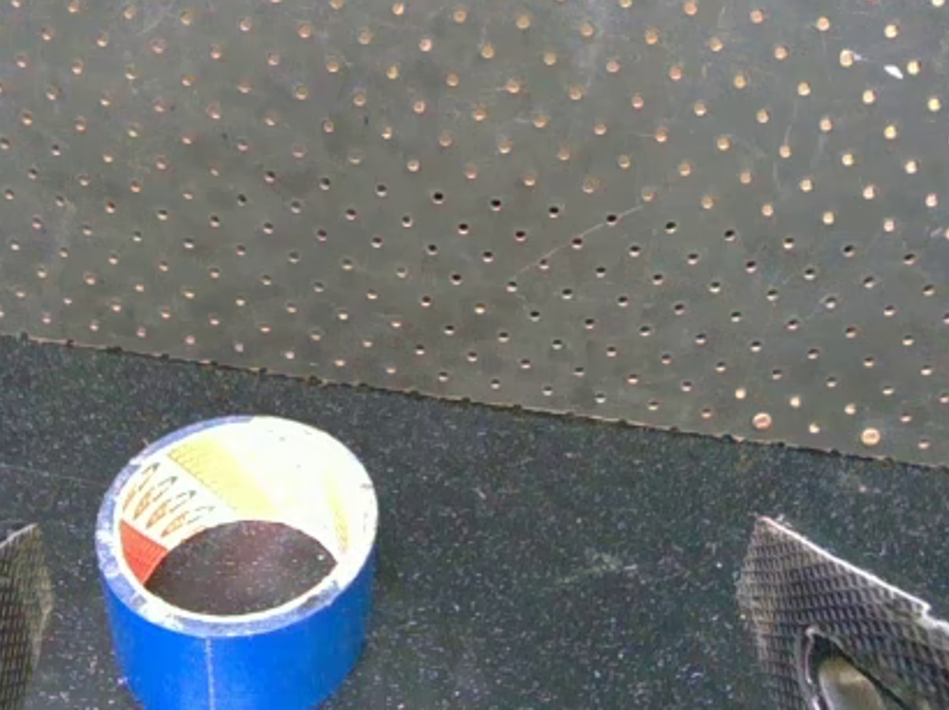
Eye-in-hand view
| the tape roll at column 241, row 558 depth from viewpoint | 290 millimetres |
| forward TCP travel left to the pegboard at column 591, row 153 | 252 millimetres |
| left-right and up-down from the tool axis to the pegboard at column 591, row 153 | 80 millimetres to the right, 27 millimetres down |
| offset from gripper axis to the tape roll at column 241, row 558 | 63 millimetres to the left, 150 millimetres down |
